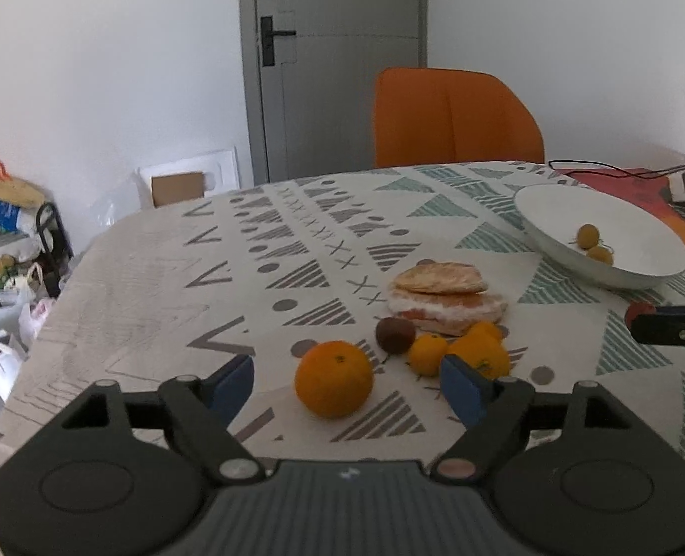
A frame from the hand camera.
Pick the nearer of the round orange fruit at [334, 379] and pixel [322, 272].

round orange fruit at [334, 379]

For this image, determine the depth of the desk at [153, 288]. (in millimeters) Leave out the unit.

297

What's the camera depth reading for pixel [505, 116]? (in millimeters) Leave out the unit.

804

If I'm looking through this camera, how far away is pixel [447, 418]? (in millimeters) Leave out the unit.

187

Camera-wise, pixel [94, 160] or pixel [279, 236], which is closer?

pixel [279, 236]

What's the depth of pixel [370, 221] in this frame? (in millimeters) Leave out the unit.

378

For this image, determine the depth of pixel [591, 206]. (in millimeters) Leave out the unit.

370

